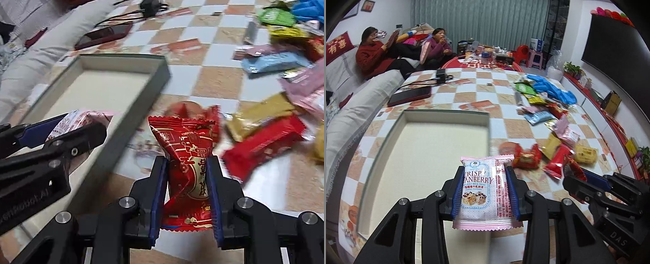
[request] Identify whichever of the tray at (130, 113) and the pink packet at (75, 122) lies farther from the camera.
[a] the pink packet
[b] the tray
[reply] [b] the tray
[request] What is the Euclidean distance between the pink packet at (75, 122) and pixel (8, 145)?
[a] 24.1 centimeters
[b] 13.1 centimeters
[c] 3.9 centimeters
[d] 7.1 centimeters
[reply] [d] 7.1 centimeters
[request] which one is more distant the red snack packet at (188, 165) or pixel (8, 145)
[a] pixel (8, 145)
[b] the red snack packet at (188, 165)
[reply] [a] pixel (8, 145)
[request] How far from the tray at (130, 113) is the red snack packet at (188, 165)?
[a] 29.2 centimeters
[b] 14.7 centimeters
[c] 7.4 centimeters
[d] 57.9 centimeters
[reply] [b] 14.7 centimeters
